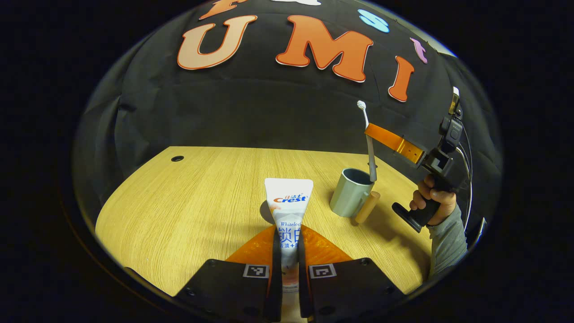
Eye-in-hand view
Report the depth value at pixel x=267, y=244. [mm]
92 millimeters

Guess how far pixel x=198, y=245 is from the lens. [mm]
180 millimeters

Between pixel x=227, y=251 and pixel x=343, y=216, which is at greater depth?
Pixel x=343, y=216

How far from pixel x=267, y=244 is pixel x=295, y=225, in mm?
30 millimeters

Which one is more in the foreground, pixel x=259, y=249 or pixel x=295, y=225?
Pixel x=259, y=249

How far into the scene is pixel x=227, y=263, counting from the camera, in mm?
58 millimeters

